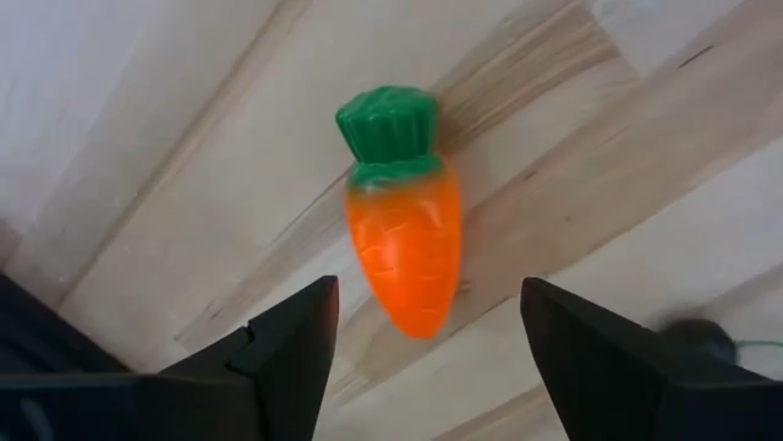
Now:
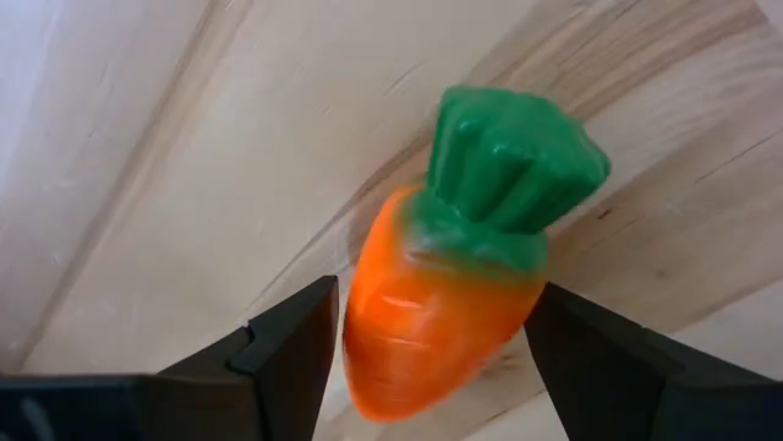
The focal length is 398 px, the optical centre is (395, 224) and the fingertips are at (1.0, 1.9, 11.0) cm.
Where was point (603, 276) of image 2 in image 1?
[530, 221]
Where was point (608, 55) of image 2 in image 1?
[529, 71]
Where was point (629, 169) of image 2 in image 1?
[543, 146]
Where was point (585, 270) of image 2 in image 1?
[518, 217]
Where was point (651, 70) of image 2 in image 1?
[554, 82]
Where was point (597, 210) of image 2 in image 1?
[524, 173]
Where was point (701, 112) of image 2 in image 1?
[587, 108]
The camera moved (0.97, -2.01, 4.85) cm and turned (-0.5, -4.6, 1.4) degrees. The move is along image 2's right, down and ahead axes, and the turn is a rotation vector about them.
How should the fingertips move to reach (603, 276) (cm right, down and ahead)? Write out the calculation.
Same point in image 1: (530, 221)
Lens distortion: small
Corrected for the turn = (530, 221) rotated by (0.5, 4.6, -1.4) degrees = (567, 214)
Shift in y = 214 − 276 = -62 px
Pixels from centre = 214 − 224 = -10 px
Depth = (focal length × move down − pixels from centre × move ahead) ÷ shift = (398 × (-2.01) − (-10) × 4.85) ÷ (-62) = (-799.98 − (-48.5)) ÷ (-62) = -751.48 ÷ (-62) = 12.1 cm
Right of the camera = (x − centre x) × depth ÷ focal length = (603 − 395) × 12.1 ÷ 398 = 6.3 cm
Down from the camera = (y − centre y) × depth ÷ focal length = (276 − 224) × 12.1 ÷ 398 = 1.6 cm
Offset = (right, down, depth) − fingertips = (6.3, 1.6, 12.1) − (1.0, 1.9, 11.0) = (5.3, -0.3, 1.1) cm
Between the fingers? no
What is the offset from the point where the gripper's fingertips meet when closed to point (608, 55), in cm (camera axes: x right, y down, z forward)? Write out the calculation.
Same point in image 1: (529, 71)
Lens distortion: small
Corrected for the turn = (529, 71) rotated by (0.5, 4.6, -1.4) degrees = (562, 58)
Shift in x = 562 − 608 = -46 px
Pixels from centre = 562 − 395 = 167 px
Depth = (focal length × move right − pixels from centre × move ahead) ÷ shift = (398 × 0.97 − 167 × 4.85) ÷ (-46) = (386.06 − 809.95) ÷ (-46) = -423.89 ÷ (-46) = 9.2 cm
Right of the camera = (x − centre x) × depth ÷ focal length = (608 − 395) × 9.2 ÷ 398 = 4.9 cm
Down from the camera = (y − centre y) × depth ÷ focal length = (55 − 224) × 9.2 ÷ 398 = -3.9 cm
Offset = (right, down, depth) − fingertips = (4.9, -3.9, 9.2) − (1.0, 1.9, 11.0) = (3.9, -5.8, -1.8) cm
Between the fingers? no
